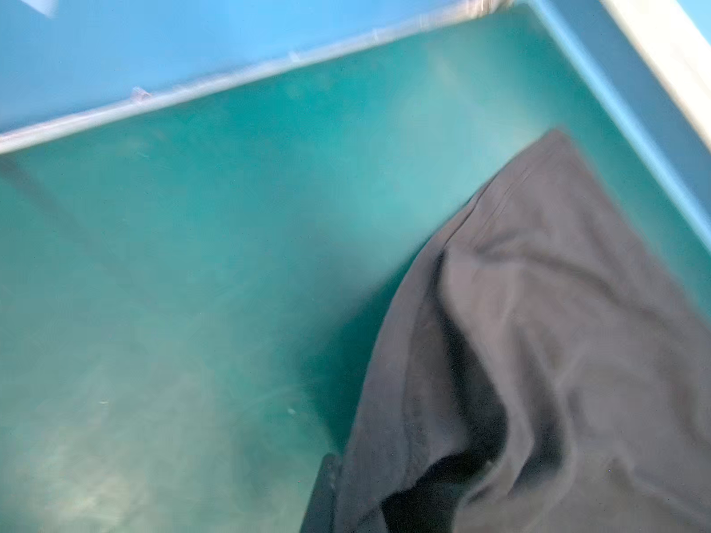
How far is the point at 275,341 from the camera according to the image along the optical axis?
0.567 ft

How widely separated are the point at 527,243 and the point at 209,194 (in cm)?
26.5

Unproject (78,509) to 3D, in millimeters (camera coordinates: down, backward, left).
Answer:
(99, -119, 121)

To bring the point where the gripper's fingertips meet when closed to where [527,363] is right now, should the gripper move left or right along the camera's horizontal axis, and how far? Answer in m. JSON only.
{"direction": "right", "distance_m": 0.137}

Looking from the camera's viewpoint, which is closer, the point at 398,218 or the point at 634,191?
the point at 398,218

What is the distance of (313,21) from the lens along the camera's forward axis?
24.8cm

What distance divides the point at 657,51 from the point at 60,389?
24.73 inches

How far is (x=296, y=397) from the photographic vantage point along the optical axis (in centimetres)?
16.8

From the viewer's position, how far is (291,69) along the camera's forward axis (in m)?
0.235

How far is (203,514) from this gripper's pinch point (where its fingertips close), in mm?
103

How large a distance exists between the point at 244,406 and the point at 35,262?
0.125 m

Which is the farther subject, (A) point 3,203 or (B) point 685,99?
(B) point 685,99

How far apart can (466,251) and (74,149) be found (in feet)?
0.875

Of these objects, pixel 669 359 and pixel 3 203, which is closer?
pixel 3 203

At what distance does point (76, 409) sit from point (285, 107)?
211 millimetres

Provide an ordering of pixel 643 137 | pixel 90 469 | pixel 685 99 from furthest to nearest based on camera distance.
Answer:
pixel 643 137, pixel 685 99, pixel 90 469

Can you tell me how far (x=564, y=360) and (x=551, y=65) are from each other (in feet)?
1.152

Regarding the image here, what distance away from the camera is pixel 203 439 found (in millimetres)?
146

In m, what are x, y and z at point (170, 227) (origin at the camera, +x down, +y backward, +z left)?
(-0.021, -0.169, 0.108)

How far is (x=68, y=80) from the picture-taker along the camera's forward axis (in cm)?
16.7

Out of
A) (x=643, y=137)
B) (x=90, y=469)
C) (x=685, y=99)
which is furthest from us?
(x=643, y=137)

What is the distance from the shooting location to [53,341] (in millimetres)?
134

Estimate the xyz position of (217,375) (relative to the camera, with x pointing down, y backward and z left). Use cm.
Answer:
(5.5, -15.6, 7.5)

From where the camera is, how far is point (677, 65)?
1.235 feet

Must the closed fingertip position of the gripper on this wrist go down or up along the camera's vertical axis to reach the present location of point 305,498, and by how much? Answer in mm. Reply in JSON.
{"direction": "down", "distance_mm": 63}

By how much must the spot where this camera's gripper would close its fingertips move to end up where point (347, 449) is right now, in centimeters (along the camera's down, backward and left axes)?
(4.2, -7.1, -0.1)

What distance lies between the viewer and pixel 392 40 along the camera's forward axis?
0.960ft
